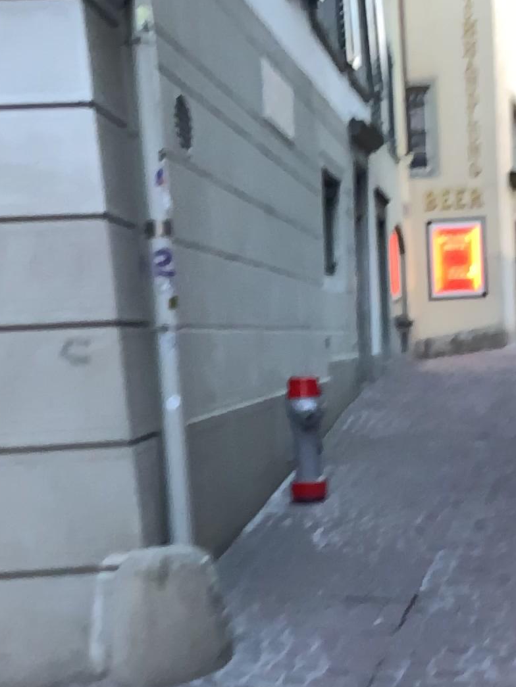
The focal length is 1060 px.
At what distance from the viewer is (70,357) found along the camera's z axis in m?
4.04

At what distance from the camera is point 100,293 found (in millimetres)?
4053

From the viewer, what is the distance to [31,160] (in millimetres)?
4050

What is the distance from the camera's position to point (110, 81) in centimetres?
419

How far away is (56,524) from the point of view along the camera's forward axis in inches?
159

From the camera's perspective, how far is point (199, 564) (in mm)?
3951

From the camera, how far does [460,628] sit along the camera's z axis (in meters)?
4.19

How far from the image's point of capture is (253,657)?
4075 millimetres

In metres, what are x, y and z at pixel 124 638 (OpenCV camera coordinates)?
(-0.47, 1.06, 3.79)

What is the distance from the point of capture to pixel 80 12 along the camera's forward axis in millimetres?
4144
